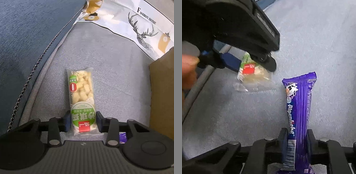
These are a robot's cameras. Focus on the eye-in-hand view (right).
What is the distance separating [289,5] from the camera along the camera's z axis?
35.9cm

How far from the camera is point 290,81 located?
17.1cm

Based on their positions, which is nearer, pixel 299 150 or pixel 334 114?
pixel 299 150

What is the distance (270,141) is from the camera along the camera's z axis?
95 millimetres

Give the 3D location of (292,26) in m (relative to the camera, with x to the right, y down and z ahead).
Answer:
(0.044, -0.120, 0.303)

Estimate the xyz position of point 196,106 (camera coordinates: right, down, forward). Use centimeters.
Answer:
(-11.9, 2.9, 24.3)

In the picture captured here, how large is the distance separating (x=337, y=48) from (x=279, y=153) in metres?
0.216

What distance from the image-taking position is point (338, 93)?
0.654ft

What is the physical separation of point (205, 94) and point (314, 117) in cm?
17.5

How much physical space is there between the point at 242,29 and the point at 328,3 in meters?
0.300

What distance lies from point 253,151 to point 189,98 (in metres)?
0.209

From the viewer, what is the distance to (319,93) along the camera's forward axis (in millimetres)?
206

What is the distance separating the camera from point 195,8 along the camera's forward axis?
0.090 metres

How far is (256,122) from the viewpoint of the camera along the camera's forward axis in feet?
0.660

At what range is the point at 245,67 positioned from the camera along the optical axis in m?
0.218

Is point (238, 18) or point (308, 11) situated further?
point (308, 11)

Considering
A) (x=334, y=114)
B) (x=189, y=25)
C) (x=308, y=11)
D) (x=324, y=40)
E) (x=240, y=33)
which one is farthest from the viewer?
(x=308, y=11)

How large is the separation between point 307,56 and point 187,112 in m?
0.216

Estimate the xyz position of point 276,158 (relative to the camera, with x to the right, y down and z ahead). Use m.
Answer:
(0.004, 0.041, 0.088)

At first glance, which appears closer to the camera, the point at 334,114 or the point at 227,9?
the point at 227,9

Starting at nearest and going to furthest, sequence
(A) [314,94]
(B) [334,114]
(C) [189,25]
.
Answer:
(C) [189,25] → (B) [334,114] → (A) [314,94]

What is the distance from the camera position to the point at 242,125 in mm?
204

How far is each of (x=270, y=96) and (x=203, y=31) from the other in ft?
0.428
